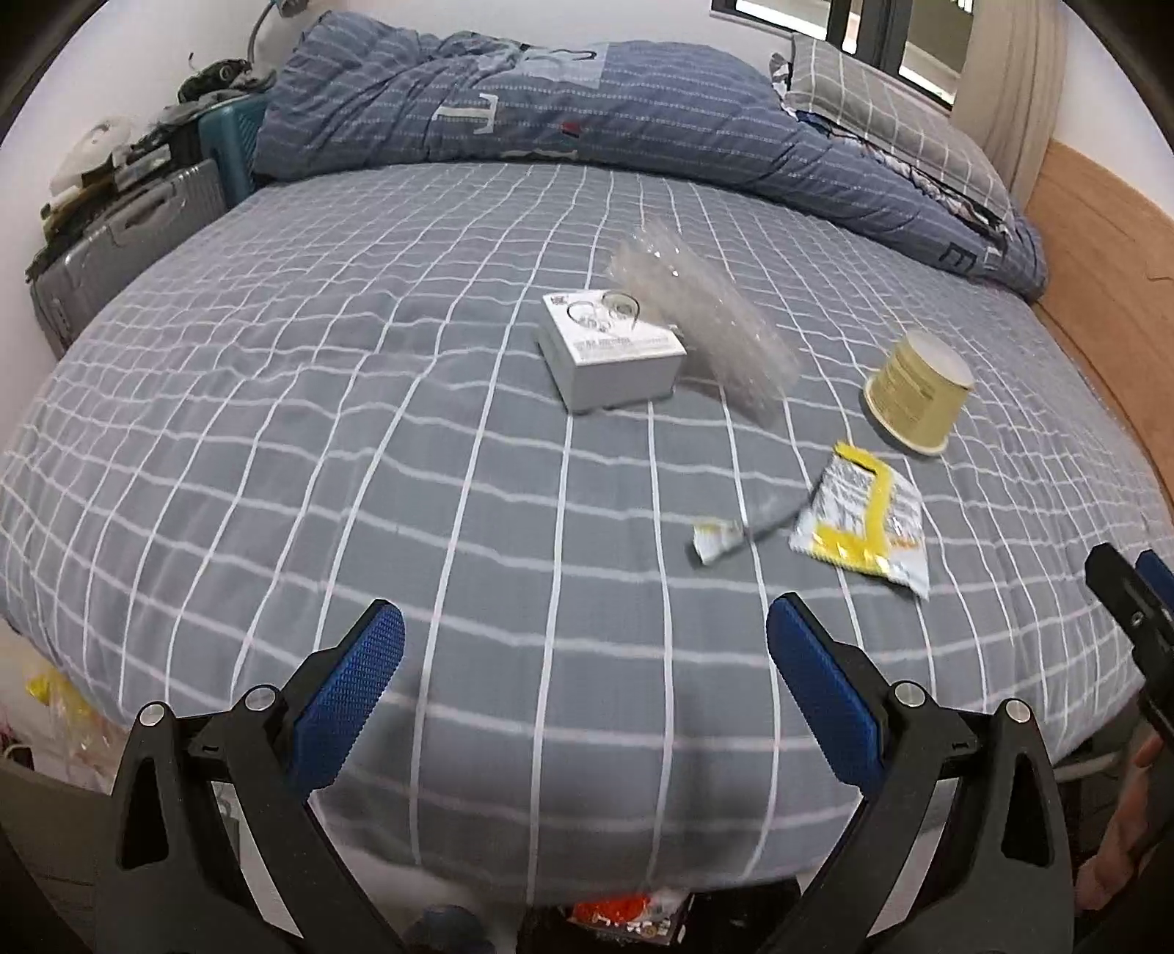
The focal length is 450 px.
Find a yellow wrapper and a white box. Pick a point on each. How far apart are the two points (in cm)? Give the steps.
Yellow wrapper: pixel (863, 529), depth ≈ 21.9 cm
White box: pixel (611, 360), depth ≈ 24.0 cm
Difference in the image plane ≈ 17.0 cm
Depth difference = 24.0 - 21.9 = 2.1 cm
Distance = √(difference in the image plane² + depth difference²) = √(17.0² + 2.1²) = 17.1 cm
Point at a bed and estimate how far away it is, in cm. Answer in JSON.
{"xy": [294, 456], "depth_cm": 21.8}
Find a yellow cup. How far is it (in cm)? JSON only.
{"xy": [918, 393], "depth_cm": 24.7}
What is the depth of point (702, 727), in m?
0.154
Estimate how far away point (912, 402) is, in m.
0.253
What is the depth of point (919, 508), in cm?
23.2
